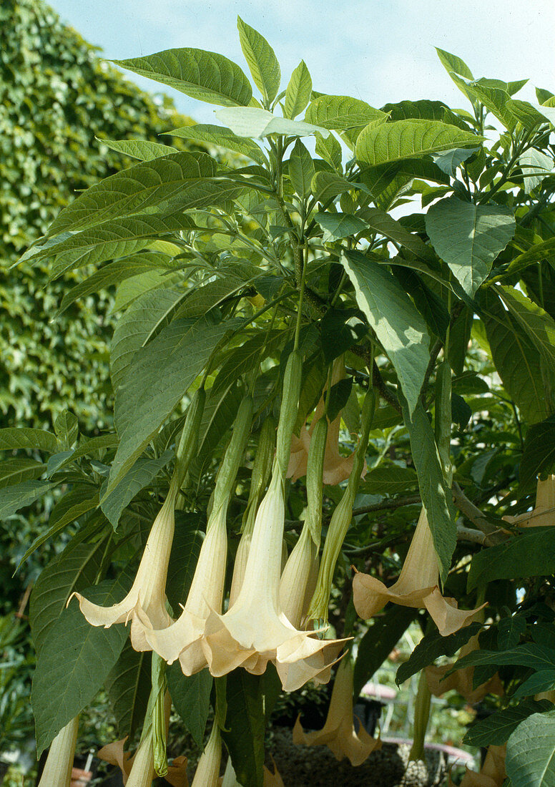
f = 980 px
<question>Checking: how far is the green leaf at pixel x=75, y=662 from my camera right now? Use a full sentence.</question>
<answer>Looking through the camera, the green leaf at pixel x=75, y=662 is about 39.8 inches away.</answer>
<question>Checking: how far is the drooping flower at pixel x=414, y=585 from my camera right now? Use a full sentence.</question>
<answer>Looking through the camera, the drooping flower at pixel x=414, y=585 is about 35.1 inches away.</answer>
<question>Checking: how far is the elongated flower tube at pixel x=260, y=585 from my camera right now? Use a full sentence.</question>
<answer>Looking through the camera, the elongated flower tube at pixel x=260, y=585 is about 32.5 inches away.</answer>
